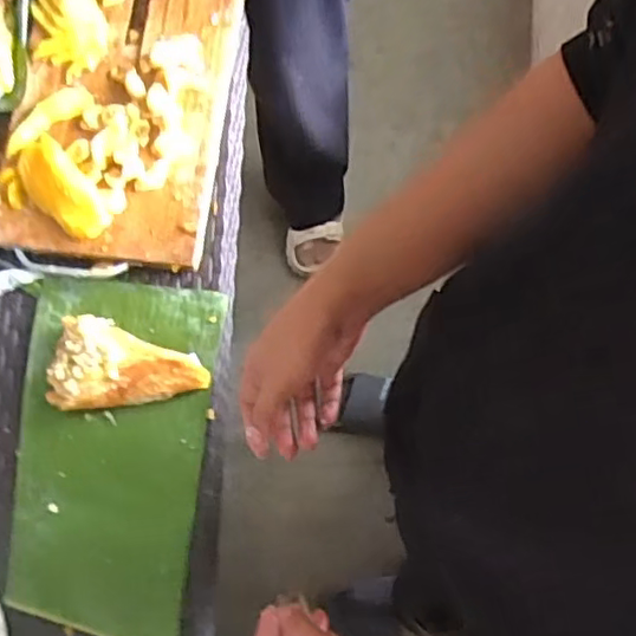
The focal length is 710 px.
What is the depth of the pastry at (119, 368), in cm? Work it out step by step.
Opposite edges: (45, 375), (211, 375)
True span ≈ 15.3 cm
Span in pixels = 211 - 45 = 166 px
Distance = focal length × true span / span in pixels = 710 × 15.3 / 166 = 65.4 cm
